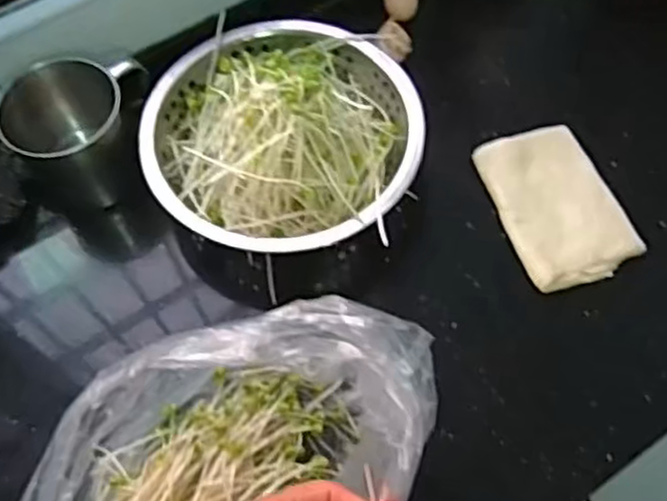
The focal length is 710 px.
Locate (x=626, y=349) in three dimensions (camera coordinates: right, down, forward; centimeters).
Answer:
(26.8, 9.0, 64.6)

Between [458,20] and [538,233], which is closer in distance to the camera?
[538,233]

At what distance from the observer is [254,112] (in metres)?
0.636

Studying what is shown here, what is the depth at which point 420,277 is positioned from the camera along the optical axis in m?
0.682

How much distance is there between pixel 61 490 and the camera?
515mm

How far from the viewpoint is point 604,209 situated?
27.18 inches

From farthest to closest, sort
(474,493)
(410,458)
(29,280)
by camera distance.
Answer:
(29,280)
(474,493)
(410,458)

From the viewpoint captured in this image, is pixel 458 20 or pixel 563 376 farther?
pixel 458 20

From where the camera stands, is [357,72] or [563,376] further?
[357,72]

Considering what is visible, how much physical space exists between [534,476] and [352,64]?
1.447 feet

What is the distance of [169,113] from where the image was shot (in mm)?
711

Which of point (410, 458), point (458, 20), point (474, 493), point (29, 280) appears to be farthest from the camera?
point (29, 280)

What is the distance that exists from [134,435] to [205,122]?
0.955 feet

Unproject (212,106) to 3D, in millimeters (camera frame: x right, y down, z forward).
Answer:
(-114, -136, 666)

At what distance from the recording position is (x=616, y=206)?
691mm

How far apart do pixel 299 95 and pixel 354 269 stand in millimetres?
186

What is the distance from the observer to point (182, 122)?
2.371 feet

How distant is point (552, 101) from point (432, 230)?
0.245 metres

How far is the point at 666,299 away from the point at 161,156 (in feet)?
1.642

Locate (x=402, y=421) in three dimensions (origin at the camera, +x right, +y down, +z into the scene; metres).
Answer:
(0.048, 0.120, 0.495)

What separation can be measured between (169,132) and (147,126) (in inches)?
1.17

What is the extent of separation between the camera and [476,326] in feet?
2.164

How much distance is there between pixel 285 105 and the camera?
634 mm
